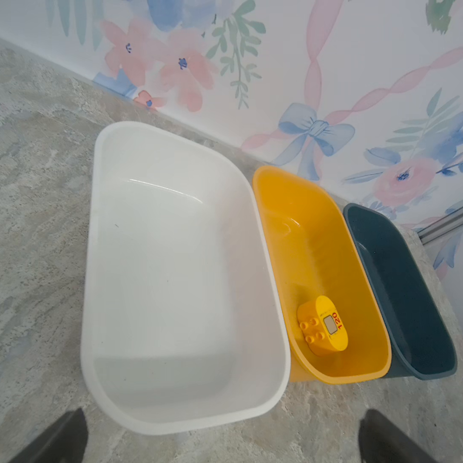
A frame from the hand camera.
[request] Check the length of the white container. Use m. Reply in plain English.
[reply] Estimated 0.244 m.
